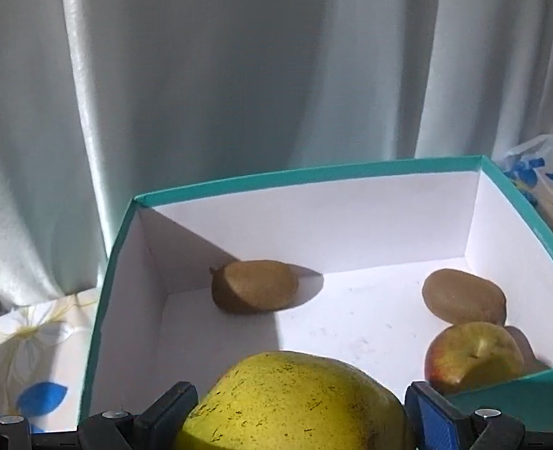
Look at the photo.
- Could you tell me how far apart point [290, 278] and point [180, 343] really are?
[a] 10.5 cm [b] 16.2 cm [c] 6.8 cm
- a
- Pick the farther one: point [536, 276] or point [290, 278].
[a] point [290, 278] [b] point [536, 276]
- a
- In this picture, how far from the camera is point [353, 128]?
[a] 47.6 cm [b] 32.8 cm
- a
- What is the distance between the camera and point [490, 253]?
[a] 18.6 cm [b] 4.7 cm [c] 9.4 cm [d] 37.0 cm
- d
